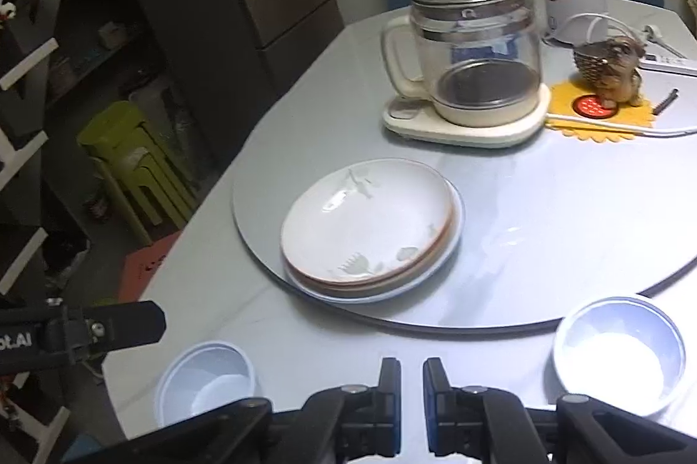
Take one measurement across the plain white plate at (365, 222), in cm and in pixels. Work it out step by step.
True size ~ 18.5 cm
Edge pixels: (281, 250), (450, 194)
Size in the image = sqrt((450 - 281)**2 + (250 - 194)**2) = 178 px
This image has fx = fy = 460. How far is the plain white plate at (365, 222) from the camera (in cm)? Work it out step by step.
Depth = focal length * true size / size in the image = 460 * 18.5 / 178 = 47.8 cm
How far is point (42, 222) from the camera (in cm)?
168.7
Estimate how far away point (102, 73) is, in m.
2.080
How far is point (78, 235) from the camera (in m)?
1.891
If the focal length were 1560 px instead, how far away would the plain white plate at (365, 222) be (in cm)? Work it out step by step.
Depth = focal length * true size / size in the image = 1560 * 18.5 / 178 = 162.1 cm
